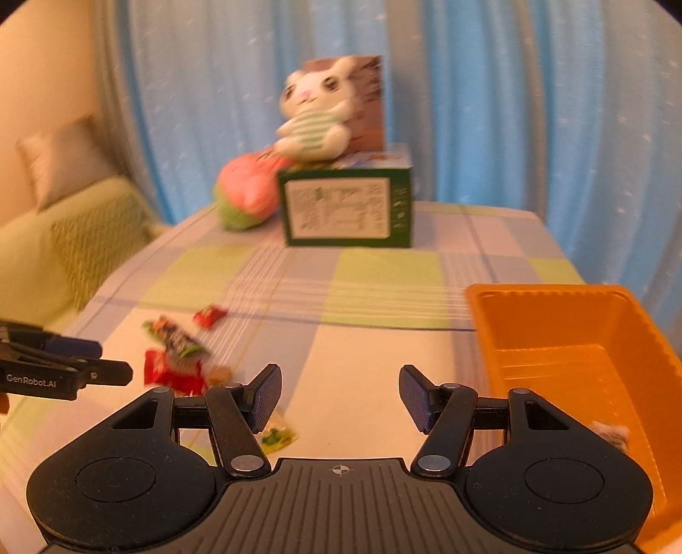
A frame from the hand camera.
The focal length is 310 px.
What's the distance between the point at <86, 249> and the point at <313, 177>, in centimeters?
Looks like 103.6 cm.
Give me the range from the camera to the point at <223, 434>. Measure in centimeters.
Estimated at 6.8 cm.
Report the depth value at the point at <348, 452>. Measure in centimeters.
Approximately 23.3 cm.
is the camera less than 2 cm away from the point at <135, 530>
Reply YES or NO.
NO.
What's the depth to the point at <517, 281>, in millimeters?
It's roughly 393 mm from the lens.
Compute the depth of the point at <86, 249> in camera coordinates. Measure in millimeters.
Roughly 931 mm from the viewpoint.
